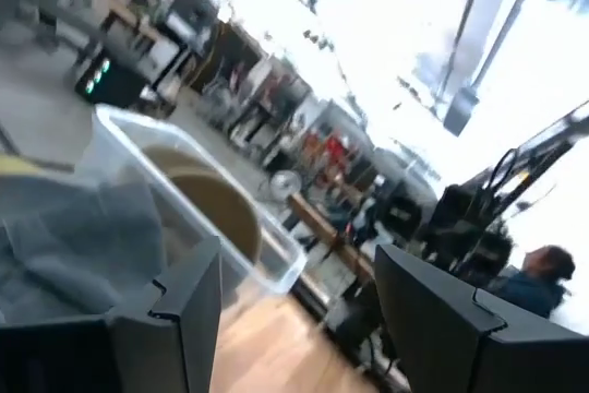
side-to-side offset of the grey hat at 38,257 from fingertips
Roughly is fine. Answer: 20cm left.
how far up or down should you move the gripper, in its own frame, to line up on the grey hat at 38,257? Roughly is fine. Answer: 8cm down.
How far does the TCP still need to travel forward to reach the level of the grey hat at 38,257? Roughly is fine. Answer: 14cm.
